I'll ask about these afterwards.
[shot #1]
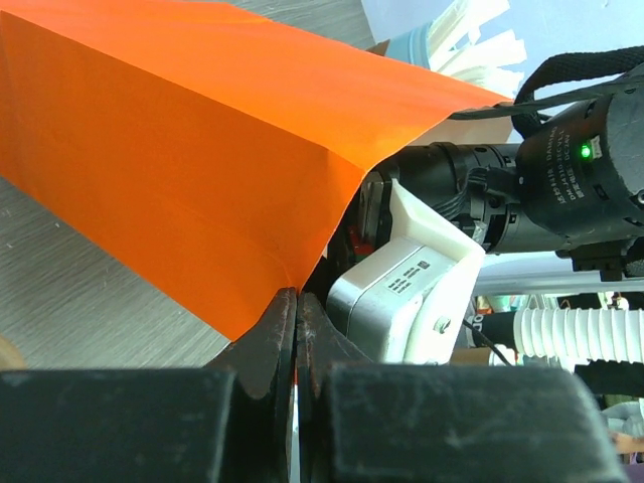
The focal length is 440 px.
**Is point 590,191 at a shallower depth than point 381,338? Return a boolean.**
False

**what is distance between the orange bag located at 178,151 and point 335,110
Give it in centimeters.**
Looks like 5.6 centimetres.

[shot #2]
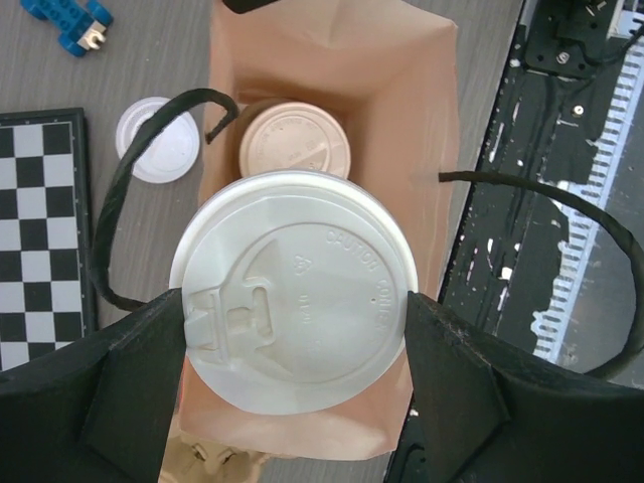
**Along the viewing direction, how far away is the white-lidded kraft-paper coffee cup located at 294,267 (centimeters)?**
Depth: 14.3 centimetres.

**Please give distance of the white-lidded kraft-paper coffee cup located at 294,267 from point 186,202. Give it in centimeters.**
About 37.5 centimetres apart.

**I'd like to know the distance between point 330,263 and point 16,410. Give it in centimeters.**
Estimated: 9.9 centimetres.

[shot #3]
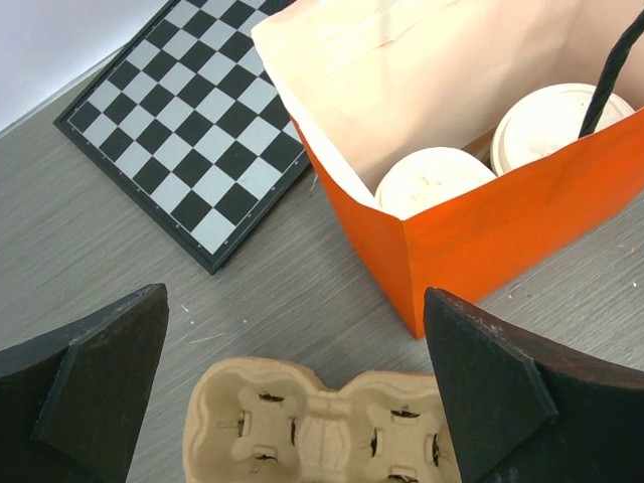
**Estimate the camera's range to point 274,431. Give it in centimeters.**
35.0 centimetres.

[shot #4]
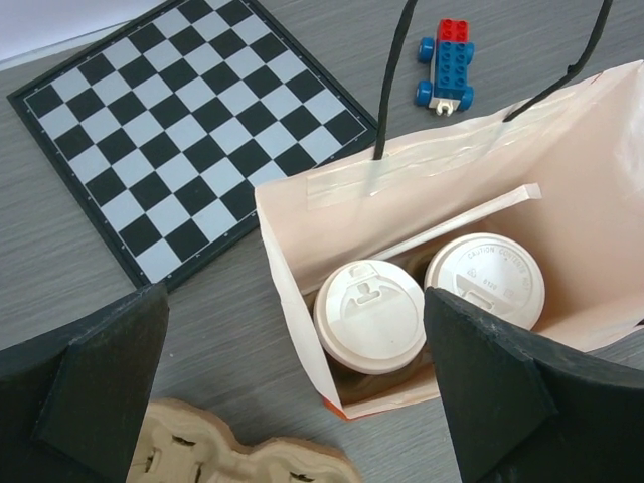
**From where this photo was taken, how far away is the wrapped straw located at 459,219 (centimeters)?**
35.6 centimetres from the camera.

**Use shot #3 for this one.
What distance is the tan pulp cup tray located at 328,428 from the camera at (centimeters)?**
That's 30.3 centimetres.

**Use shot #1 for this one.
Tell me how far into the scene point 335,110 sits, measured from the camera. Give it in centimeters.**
Point 335,110 sits about 14.5 centimetres away.

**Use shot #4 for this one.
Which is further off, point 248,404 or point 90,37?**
Point 90,37.

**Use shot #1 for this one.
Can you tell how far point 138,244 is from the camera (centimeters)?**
Around 19.1 centimetres.

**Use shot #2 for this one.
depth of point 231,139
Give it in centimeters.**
Point 231,139 sits about 33.4 centimetres away.

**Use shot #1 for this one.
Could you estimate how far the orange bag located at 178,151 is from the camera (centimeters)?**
I'd estimate 15.0 centimetres.

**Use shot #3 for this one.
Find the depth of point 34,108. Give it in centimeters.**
Maybe 58.9 centimetres.

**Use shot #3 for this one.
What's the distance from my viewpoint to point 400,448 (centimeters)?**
Depth: 32.8 centimetres.

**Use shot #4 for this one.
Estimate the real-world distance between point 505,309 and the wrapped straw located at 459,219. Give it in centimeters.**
It comes to 7.7 centimetres.

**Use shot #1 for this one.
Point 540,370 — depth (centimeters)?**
I'd say 3.6 centimetres.

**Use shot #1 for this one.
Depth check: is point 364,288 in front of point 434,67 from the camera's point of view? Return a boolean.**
True

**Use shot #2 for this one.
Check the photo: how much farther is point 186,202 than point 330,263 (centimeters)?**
That's about 34.2 centimetres.

